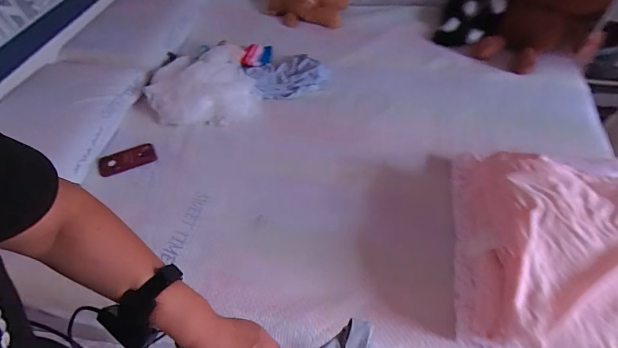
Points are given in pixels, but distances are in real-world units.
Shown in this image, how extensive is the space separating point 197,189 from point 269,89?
52.5cm

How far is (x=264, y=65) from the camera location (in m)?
1.490

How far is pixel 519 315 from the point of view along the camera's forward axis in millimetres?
622

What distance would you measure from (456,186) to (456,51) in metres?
0.793

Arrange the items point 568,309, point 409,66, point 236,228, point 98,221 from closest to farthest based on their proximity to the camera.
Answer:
point 98,221 < point 568,309 < point 236,228 < point 409,66

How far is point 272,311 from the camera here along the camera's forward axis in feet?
2.685

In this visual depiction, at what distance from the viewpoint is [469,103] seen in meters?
1.248

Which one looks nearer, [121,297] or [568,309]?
[121,297]

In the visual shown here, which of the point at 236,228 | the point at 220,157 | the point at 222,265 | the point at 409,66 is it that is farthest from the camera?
the point at 409,66

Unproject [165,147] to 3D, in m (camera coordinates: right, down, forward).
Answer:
(-0.528, -0.098, 1.239)

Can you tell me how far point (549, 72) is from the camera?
1.302 metres

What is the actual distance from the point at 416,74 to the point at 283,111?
58.4cm

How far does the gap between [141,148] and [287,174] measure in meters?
0.540

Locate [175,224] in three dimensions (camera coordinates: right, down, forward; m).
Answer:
(-0.397, 0.149, 1.003)

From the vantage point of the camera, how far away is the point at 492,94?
4.107ft

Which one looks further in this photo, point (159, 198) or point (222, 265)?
point (159, 198)

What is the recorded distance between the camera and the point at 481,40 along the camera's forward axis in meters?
1.483

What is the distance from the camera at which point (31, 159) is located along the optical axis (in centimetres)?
33.1

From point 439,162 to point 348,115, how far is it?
1.333ft

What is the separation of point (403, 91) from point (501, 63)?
477mm

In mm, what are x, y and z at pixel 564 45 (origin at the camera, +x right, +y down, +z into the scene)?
(1087, -547, 1441)

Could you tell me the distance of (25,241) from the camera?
0.364 meters

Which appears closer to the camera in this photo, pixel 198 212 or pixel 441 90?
pixel 198 212
